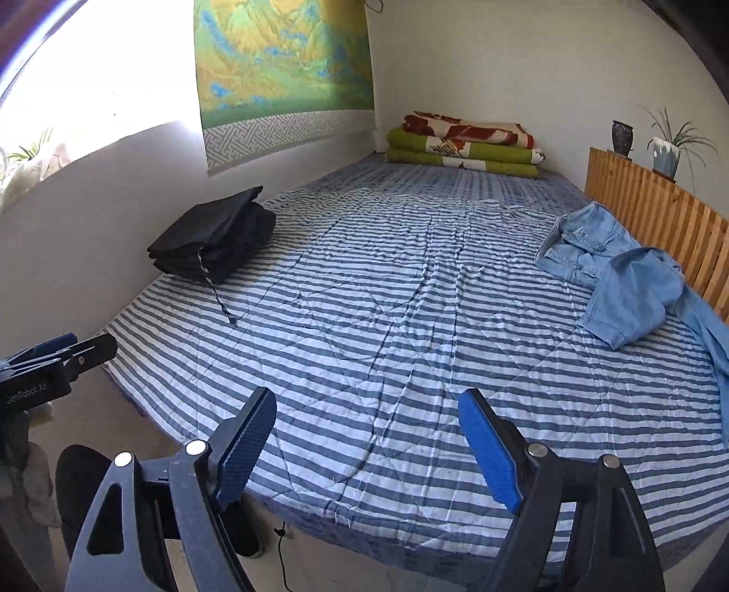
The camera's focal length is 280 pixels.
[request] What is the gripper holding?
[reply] The gripper isn't holding anything; its jaws are open and empty.
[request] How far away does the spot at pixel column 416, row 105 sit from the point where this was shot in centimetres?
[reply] about 155.6 centimeters
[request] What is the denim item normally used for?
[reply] It is normally worn as clothing.
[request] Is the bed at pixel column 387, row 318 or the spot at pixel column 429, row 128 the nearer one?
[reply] the bed at pixel column 387, row 318
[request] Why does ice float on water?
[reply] Ice floats because it is less dense than liquid water.
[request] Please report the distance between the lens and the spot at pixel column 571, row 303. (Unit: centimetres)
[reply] about 40.5 centimeters
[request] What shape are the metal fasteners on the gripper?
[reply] The metal fasteners on the gripper are round.
